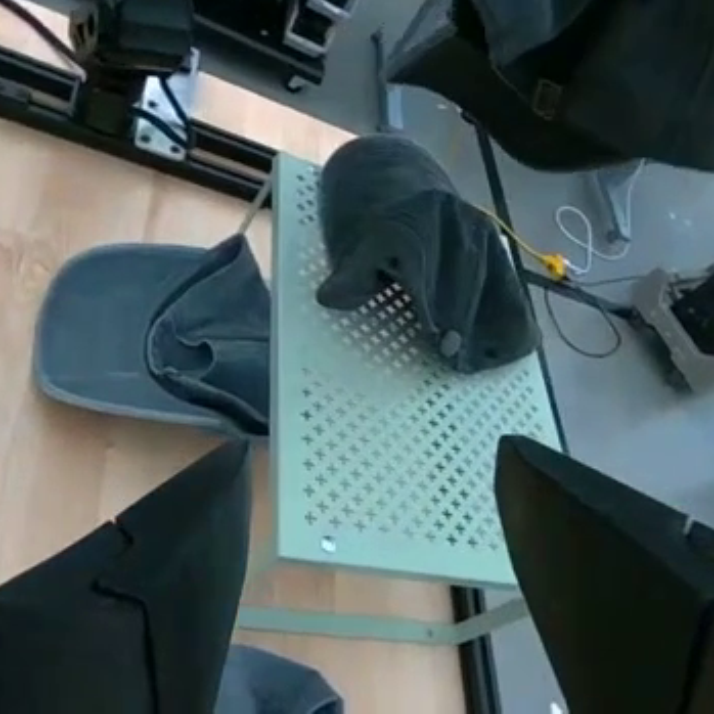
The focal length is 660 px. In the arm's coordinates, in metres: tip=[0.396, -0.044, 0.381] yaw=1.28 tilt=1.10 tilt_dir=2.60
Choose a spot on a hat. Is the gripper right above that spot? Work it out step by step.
Hat: pixel (408, 236)
Going straight down, the gripper lands: below the picture
Error right in the picture ≈ 0.124 m
Error up in the picture ≈ 0.259 m
Picture right, in the arm's axes = (cos(yaw), sin(yaw)) = (cos(1.28), sin(1.28)) = (0.287, 0.958)
Picture up, in the arm's axes = (-sin(yaw), cos(yaw)) = (-0.958, 0.287)
Move = error right × picture right + error up × picture up = 0.124 × (0.287, 0.958) + 0.259 × (-0.958, 0.287) = (-0.213, 0.193) m
Target = tip + move = (0.396, -0.044) + (-0.213, 0.193) = (0.183, 0.149) m
Distance to move = √((-0.213)² + 0.193²) = 0.287 m
Lined up (within 0.02 m)? 0.287 ≥ 0.02, so no
